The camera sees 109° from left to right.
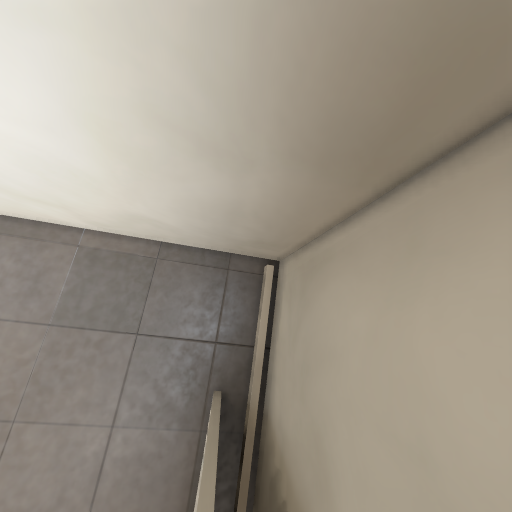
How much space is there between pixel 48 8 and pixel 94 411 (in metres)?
1.29

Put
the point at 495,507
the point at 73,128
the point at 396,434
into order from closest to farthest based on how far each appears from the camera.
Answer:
1. the point at 495,507
2. the point at 396,434
3. the point at 73,128

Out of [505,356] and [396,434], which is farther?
[396,434]

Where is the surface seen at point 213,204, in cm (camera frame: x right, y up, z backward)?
(-12.1, 14.6, -52.0)

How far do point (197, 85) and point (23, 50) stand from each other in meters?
0.20

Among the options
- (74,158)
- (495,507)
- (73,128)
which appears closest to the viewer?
(495,507)

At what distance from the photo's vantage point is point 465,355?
211mm

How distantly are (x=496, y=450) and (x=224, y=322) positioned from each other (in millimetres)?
939

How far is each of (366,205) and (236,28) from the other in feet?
1.26

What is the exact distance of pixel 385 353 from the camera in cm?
31.2

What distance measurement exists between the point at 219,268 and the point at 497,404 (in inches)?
39.03

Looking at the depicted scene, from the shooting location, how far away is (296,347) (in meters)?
0.67

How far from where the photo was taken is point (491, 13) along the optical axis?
144 millimetres

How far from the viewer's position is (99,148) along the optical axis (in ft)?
1.17

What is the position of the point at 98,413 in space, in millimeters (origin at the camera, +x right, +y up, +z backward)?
(-728, -728, -844)

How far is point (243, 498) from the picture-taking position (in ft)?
2.61

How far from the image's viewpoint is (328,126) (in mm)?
251

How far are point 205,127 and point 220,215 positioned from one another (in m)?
0.32

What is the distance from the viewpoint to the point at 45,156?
15.97 inches

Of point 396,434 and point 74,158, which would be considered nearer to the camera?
point 396,434

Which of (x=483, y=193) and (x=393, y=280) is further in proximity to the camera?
(x=393, y=280)

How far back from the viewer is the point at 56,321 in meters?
0.89

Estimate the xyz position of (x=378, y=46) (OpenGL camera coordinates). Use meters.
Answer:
(0.114, 0.195, -0.170)
